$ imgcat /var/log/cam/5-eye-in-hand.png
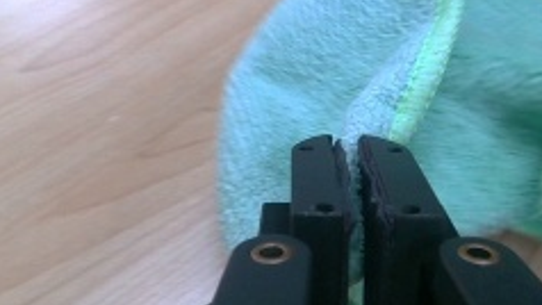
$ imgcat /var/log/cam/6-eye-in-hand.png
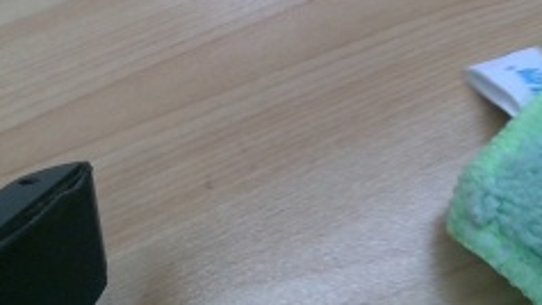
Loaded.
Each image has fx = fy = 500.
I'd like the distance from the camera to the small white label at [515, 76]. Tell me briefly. Close to 12.1 cm.
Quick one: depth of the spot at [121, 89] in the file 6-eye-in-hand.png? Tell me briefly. About 13.6 cm from the camera.
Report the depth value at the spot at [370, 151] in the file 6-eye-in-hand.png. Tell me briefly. Roughly 11.8 cm from the viewpoint.
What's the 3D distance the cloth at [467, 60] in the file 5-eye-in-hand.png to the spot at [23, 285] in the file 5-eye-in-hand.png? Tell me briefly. The distance is about 15.5 cm.
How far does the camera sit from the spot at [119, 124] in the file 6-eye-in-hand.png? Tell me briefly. About 13.0 cm.
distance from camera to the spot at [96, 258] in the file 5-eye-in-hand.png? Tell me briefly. It's 14.6 cm away.
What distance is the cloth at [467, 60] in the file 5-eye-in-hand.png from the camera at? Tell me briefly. I'd say 16.6 cm.
